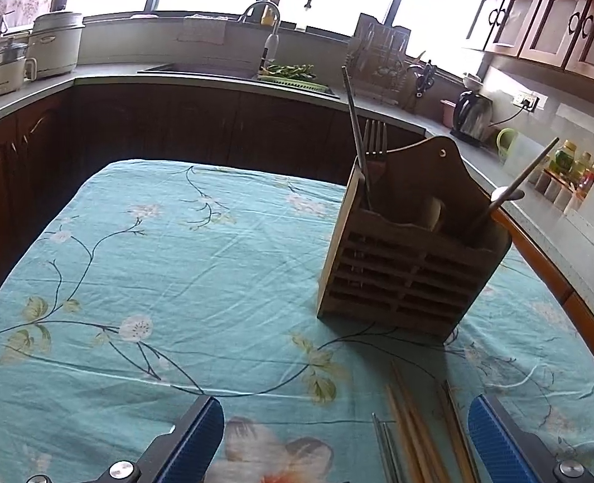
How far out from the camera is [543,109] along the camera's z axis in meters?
1.336

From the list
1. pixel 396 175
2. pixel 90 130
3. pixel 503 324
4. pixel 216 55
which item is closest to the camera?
pixel 396 175

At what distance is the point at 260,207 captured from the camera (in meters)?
0.481

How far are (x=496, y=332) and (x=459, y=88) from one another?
1743 mm

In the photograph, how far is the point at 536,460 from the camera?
6.0 cm

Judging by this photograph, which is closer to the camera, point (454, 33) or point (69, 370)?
point (69, 370)

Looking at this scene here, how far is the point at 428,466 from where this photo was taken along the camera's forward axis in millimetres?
209

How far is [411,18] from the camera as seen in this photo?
5.197ft

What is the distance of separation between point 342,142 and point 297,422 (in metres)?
1.153

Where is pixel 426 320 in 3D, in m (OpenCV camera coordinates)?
(0.128, 0.076, 0.320)

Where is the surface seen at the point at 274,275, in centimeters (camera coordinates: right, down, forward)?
(-2.4, 3.5, 36.5)

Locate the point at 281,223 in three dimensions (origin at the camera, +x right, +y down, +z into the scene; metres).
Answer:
(-0.021, -0.023, 0.454)

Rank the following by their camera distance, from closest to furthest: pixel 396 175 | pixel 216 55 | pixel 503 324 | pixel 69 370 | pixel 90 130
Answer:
pixel 69 370, pixel 396 175, pixel 503 324, pixel 90 130, pixel 216 55

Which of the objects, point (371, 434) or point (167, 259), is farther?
point (167, 259)

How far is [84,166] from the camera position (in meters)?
1.191

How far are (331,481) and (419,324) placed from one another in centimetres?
18.5

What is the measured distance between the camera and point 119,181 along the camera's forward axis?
47.8 centimetres

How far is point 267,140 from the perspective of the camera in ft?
4.076

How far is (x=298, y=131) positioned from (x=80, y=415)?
1.168m

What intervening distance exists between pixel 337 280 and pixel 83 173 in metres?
1.317

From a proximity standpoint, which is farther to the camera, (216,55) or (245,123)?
(216,55)

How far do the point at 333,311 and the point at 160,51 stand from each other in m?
1.700

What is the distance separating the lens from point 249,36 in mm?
1432
